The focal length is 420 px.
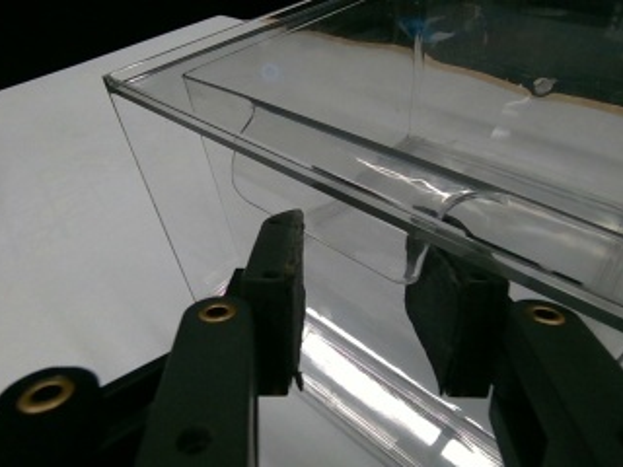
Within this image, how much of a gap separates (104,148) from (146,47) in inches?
8.83

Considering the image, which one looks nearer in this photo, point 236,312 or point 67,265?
point 236,312

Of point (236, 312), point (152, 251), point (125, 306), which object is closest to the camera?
point (236, 312)

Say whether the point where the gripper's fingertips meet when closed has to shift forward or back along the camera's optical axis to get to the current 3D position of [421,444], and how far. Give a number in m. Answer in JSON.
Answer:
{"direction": "forward", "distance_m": 0.041}

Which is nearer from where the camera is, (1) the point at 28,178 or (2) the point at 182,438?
(2) the point at 182,438

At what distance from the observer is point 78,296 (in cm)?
21.9

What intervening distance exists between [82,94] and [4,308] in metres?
0.260

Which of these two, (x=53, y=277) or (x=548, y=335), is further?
(x=53, y=277)

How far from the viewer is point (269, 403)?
0.170 m

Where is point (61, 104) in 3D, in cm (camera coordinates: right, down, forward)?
(-22.9, -11.9, 39.0)

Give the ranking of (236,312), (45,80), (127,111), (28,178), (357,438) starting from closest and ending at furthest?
(236,312) < (127,111) < (357,438) < (28,178) < (45,80)

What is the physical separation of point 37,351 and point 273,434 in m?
0.119

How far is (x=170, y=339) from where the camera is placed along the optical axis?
19.6 centimetres

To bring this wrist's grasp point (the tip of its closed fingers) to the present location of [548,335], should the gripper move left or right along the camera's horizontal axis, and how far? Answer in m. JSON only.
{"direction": "right", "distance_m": 0.024}

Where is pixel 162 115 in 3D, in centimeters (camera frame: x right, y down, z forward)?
(-3.9, -3.1, 11.2)

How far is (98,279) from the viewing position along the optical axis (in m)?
0.227

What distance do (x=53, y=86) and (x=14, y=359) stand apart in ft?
1.072

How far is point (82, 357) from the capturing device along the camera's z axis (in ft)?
0.632

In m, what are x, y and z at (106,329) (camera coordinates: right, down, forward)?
(-0.097, 0.046, 0.203)

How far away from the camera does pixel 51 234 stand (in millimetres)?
257

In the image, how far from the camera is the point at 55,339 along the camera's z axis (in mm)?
201

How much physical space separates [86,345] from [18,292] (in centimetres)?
6.0

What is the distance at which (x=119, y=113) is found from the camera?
13.1cm

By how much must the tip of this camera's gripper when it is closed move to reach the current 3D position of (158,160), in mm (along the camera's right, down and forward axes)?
(-61, -30, 26)

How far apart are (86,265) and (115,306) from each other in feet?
0.128

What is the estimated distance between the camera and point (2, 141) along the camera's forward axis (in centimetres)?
34.7

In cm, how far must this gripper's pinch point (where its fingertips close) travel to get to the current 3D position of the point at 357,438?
8.4
